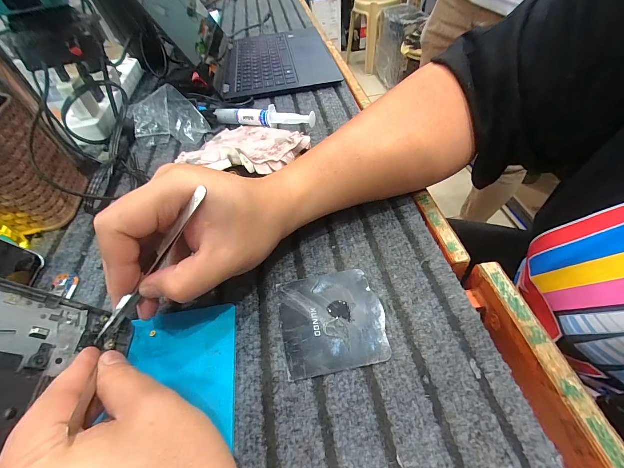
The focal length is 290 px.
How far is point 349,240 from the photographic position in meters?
0.277

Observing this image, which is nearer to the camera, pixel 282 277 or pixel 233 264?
pixel 233 264

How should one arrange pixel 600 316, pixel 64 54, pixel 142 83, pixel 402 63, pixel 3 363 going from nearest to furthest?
pixel 3 363 → pixel 600 316 → pixel 64 54 → pixel 142 83 → pixel 402 63

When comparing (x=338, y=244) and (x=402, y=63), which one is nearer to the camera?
(x=338, y=244)

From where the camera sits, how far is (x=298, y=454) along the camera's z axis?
0.576 ft

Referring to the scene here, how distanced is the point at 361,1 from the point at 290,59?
7.288 ft

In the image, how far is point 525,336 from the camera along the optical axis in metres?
0.212

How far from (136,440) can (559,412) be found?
247mm

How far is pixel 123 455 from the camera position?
116 mm

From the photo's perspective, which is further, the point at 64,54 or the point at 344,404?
the point at 64,54

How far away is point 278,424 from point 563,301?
0.239 m

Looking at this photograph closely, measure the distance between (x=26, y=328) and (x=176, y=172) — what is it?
13.3 centimetres

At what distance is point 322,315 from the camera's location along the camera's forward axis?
229mm

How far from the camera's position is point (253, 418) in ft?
0.622

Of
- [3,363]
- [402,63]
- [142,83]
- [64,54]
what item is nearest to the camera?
[3,363]

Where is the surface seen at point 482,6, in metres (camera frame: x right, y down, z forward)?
(0.352, -0.470, 0.604)

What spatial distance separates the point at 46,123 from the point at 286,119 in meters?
0.277

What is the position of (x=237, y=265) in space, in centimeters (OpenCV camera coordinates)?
(-5.1, 2.1, 19.9)

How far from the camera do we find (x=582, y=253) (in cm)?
21.6

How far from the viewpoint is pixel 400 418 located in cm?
18.3

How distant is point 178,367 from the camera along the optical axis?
21.0cm

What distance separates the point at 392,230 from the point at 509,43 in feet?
0.589

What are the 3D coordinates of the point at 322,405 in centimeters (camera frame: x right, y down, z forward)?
(0.7, 11.2, 19.1)
